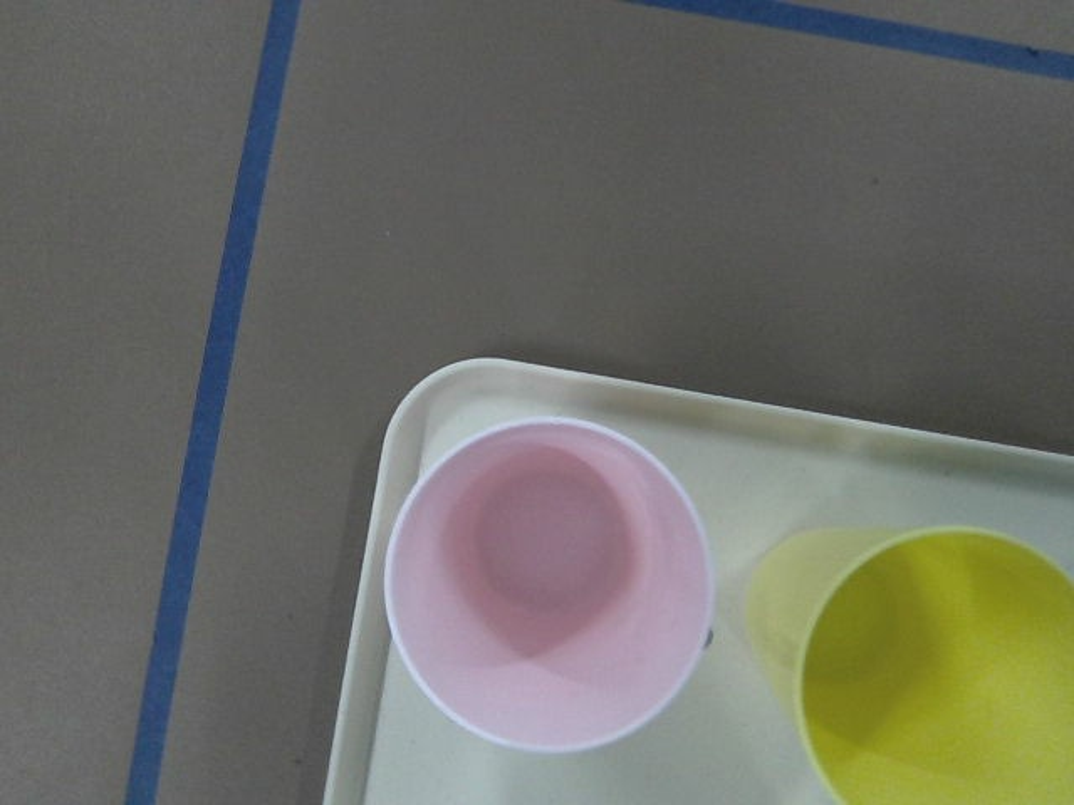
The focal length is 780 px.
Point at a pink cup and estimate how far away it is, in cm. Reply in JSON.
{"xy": [549, 571], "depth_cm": 26.3}
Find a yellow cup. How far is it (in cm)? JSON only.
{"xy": [915, 649], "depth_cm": 24.7}
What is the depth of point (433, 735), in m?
0.262
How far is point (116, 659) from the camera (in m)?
0.263
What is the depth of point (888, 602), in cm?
25.7
